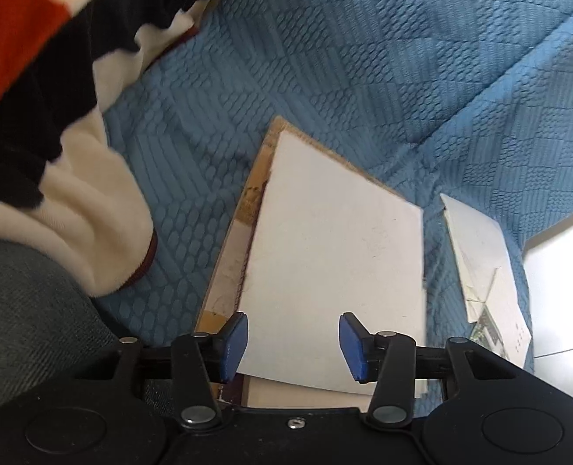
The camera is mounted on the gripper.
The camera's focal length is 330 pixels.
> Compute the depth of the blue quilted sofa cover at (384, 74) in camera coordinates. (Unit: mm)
391
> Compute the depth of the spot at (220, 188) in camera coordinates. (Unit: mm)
277
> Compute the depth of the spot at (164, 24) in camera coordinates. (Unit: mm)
262
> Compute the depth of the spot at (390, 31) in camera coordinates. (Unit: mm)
347
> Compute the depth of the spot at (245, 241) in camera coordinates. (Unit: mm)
263
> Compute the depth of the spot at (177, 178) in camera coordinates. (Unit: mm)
259
